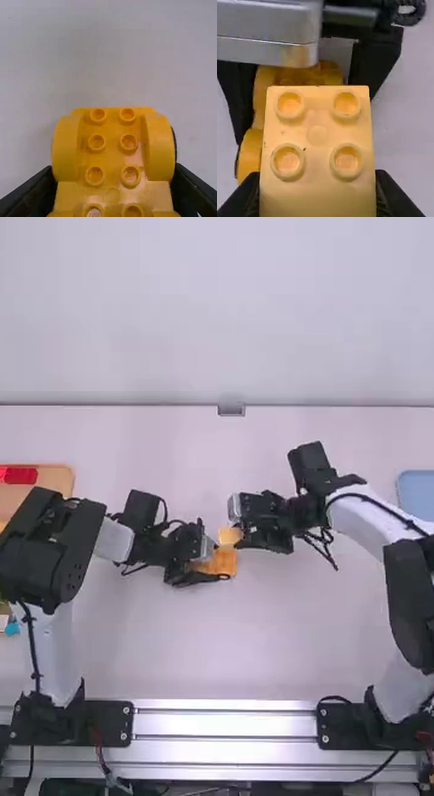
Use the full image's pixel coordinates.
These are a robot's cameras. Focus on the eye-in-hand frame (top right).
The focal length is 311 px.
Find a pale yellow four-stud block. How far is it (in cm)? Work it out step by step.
Location: (316, 197)
Edge pixels: (260, 170), (374, 170)
Apparent size = 374 - 260 = 114 px
Real size ≈ 3.2 cm
Distance from the camera = focal length * real size / apparent size = 311 * 3.2 / 114 = 8.7 cm
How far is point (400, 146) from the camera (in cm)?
21.4
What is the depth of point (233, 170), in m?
0.202
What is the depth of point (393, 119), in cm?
22.2
